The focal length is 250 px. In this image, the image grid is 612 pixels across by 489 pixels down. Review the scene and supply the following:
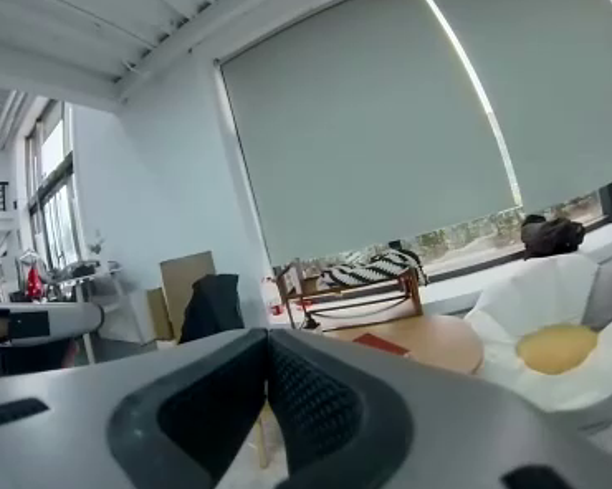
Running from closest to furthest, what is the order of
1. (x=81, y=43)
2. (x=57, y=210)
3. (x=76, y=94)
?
(x=81, y=43), (x=76, y=94), (x=57, y=210)

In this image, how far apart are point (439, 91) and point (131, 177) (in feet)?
8.796

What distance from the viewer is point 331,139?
1.621m

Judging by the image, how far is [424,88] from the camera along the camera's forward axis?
1.381 metres

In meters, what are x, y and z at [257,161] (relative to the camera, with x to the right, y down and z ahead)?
(-0.365, -0.638, 1.811)

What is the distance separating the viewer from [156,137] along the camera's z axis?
1.848 metres

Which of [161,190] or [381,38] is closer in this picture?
[381,38]

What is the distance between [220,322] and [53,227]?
15.533ft

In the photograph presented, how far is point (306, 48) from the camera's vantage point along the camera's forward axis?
5.031 ft

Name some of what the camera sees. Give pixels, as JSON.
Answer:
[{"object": "book", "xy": [381, 344]}, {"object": "sofa", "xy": [558, 349]}]

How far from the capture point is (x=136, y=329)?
1.975 meters

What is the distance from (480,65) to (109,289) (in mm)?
3890

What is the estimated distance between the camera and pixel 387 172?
1557mm

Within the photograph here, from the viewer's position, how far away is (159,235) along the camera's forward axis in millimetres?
1992

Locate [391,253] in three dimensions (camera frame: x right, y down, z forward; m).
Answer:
(0.419, 0.049, 1.232)

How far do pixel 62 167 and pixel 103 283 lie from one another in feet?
8.238

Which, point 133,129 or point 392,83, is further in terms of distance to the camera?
point 133,129

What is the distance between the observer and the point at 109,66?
1.597 metres
